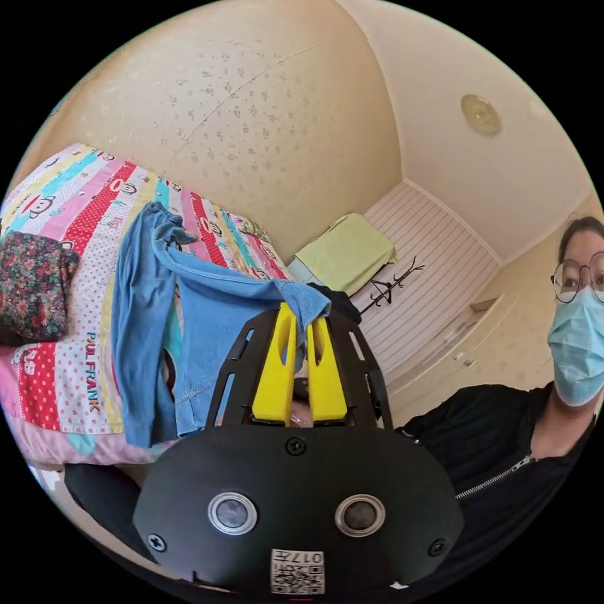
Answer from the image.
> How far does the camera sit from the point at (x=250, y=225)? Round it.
Roughly 142 centimetres from the viewpoint.
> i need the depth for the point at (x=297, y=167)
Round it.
138 centimetres.
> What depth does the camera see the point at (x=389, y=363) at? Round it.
Roughly 225 centimetres.
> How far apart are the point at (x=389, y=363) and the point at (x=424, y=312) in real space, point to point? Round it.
roughly 85 centimetres
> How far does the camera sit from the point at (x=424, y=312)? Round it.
Estimated at 206 centimetres.
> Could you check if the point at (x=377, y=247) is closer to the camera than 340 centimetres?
yes
